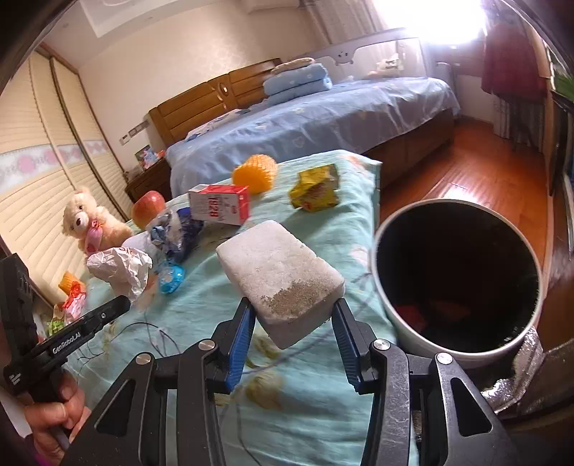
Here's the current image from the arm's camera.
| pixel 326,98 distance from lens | 69.5 cm |
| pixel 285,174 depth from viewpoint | 37.3 cm |
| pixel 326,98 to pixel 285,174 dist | 55.8 cm |
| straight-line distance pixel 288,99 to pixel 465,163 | 138.2 cm |
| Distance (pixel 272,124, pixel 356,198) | 50.2 cm |
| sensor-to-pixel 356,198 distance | 26.0 cm |
